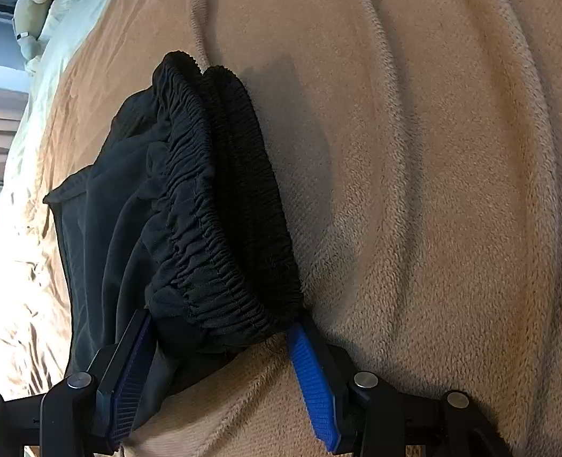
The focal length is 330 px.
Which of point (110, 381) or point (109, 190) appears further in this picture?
point (109, 190)

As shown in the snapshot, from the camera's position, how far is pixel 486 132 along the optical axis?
81 mm

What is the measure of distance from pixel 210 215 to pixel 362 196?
5.0 cm

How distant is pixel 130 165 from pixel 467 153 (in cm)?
14.9

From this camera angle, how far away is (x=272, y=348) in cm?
11.7

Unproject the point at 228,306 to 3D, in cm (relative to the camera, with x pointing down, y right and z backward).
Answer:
(2.5, -1.6, -10.4)

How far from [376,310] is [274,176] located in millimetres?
63

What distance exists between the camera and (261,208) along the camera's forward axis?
123 mm

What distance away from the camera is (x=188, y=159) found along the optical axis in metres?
0.12

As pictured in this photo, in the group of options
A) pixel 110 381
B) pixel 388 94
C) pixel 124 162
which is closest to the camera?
pixel 110 381

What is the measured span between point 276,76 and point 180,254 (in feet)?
0.29

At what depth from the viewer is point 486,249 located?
7.9cm

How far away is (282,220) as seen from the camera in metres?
0.12

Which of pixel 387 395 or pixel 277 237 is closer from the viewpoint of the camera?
pixel 387 395

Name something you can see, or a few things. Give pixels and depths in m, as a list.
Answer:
- gathered elastic waistband [225, 214]: 0.116 m

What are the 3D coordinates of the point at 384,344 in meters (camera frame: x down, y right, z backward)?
(0.034, 0.032, -0.094)

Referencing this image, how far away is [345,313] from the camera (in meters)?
0.10

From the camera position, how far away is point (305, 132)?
0.415 feet
